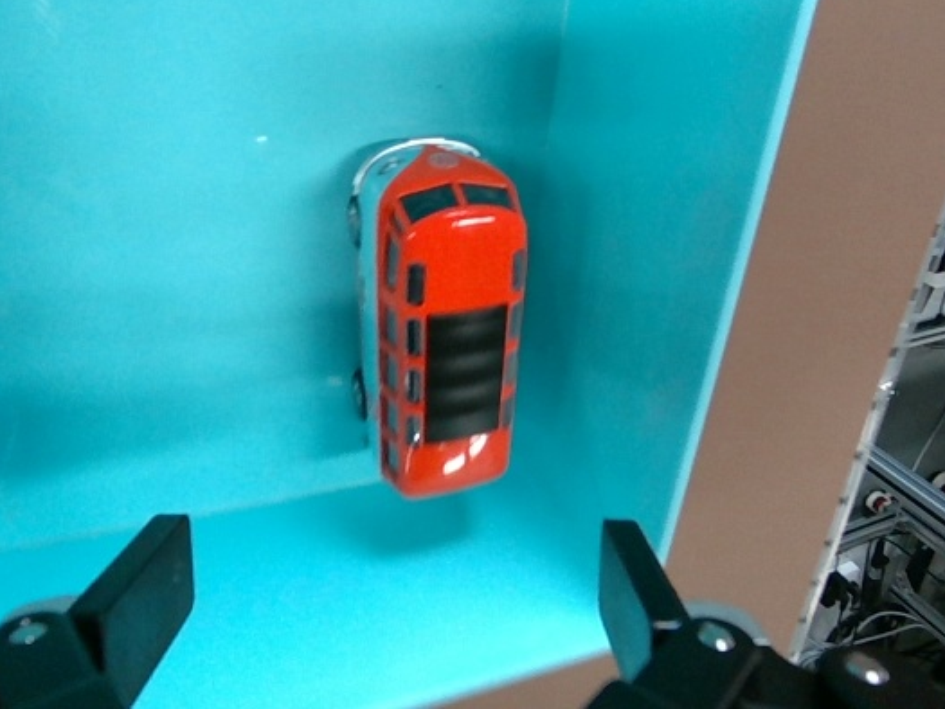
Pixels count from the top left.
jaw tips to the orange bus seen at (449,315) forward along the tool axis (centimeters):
6.2
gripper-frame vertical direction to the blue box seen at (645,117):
up
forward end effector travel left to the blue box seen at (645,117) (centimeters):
6.6
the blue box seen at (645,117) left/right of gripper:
right
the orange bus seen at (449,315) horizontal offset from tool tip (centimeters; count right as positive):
1.1
